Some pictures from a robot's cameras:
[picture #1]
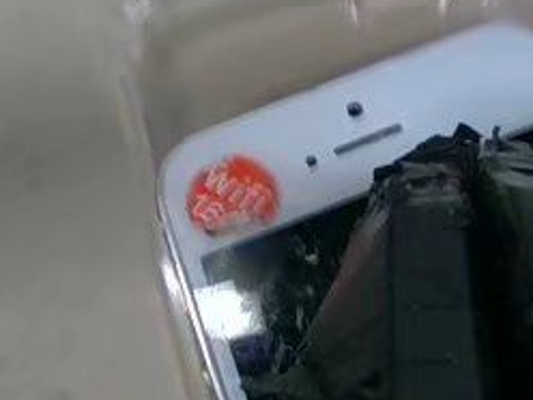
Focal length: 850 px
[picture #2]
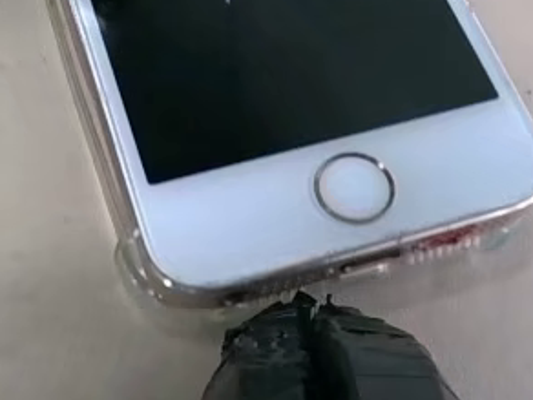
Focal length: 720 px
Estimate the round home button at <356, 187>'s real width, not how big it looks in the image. Approx. 1.1 cm
